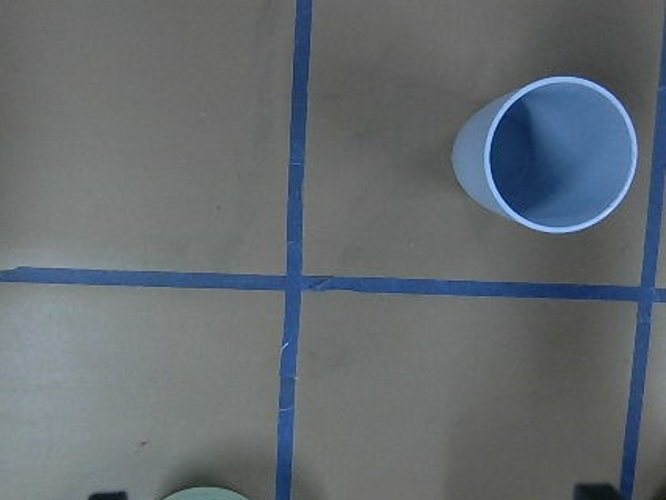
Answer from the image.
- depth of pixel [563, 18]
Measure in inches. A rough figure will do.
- About 18 in
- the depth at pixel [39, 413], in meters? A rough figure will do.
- About 0.46 m
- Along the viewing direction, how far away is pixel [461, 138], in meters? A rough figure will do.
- About 0.45 m
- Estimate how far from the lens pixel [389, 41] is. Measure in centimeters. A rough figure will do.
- About 46 cm
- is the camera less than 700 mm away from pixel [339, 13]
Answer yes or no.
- Yes
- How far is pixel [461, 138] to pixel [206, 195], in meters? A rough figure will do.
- About 0.16 m
